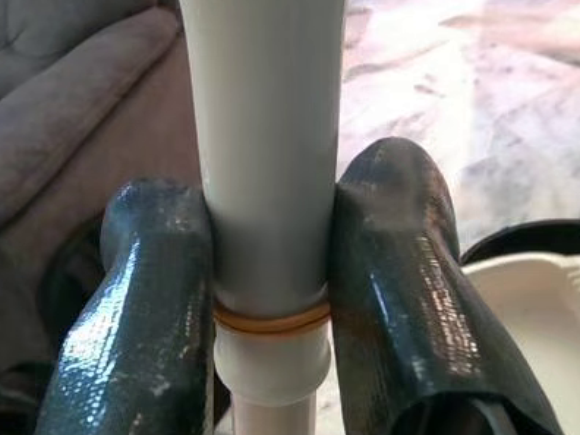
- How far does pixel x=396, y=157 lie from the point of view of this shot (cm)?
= 10.0
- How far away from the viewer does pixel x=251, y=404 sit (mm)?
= 118
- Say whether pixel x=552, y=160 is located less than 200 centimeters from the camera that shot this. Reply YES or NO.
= YES.
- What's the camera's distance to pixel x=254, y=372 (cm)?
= 10.7
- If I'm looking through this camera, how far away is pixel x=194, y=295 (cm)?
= 6.9
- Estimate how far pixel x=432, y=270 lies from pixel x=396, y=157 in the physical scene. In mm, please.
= 33
